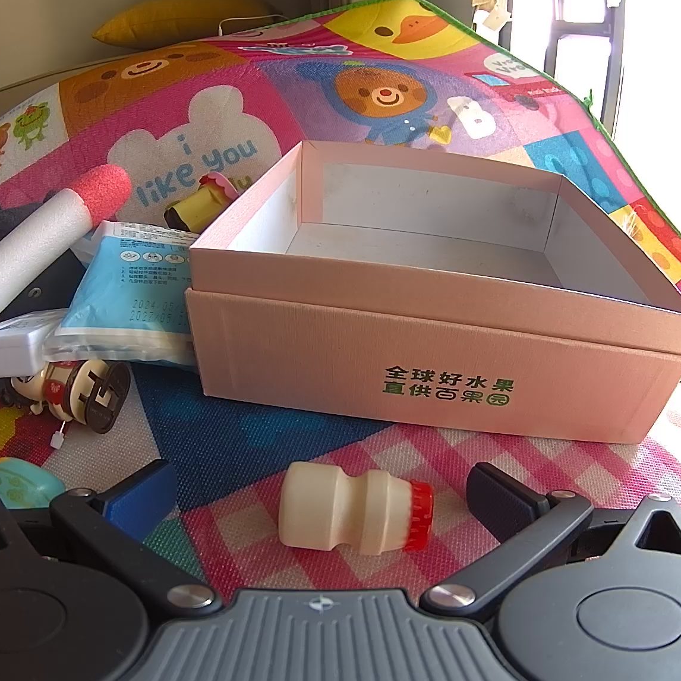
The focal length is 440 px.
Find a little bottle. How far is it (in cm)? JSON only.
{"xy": [353, 513], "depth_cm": 11.9}
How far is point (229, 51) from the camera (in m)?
0.402
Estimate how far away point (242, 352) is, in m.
0.165
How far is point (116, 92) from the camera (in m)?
0.349
